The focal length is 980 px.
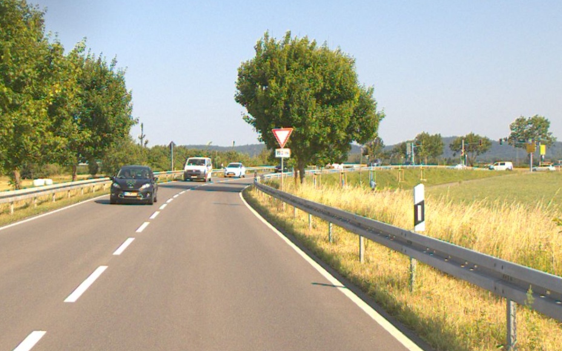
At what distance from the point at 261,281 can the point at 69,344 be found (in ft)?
16.5

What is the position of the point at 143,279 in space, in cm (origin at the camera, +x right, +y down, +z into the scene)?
(-184, 133, 1304)

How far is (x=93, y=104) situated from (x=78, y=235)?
39.0 m

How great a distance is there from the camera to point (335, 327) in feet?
31.6

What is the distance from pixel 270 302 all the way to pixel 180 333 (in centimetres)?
236

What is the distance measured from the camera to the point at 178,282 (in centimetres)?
1277

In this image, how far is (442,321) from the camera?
9.31 m

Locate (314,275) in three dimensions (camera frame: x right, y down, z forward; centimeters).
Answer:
(47, 136, 1396)

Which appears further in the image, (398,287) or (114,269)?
(114,269)

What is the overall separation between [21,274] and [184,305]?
3.75 m

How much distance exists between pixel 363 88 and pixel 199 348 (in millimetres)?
52027

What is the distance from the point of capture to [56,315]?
982cm

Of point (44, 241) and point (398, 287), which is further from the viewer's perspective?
point (44, 241)

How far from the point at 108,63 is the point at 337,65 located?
14247 mm

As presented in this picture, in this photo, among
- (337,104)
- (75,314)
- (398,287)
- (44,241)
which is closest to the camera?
(75,314)

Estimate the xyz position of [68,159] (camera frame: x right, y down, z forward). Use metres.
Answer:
(-12.54, -0.90, 57.18)

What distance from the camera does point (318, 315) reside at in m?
10.1

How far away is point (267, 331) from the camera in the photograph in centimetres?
913

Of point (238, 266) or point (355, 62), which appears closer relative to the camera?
point (238, 266)

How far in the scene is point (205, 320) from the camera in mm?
9714

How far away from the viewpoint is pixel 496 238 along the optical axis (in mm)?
15171

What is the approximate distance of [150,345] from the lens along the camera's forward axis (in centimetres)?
827

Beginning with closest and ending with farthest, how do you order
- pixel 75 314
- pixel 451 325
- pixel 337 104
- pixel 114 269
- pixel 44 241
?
pixel 451 325 < pixel 75 314 < pixel 114 269 < pixel 44 241 < pixel 337 104
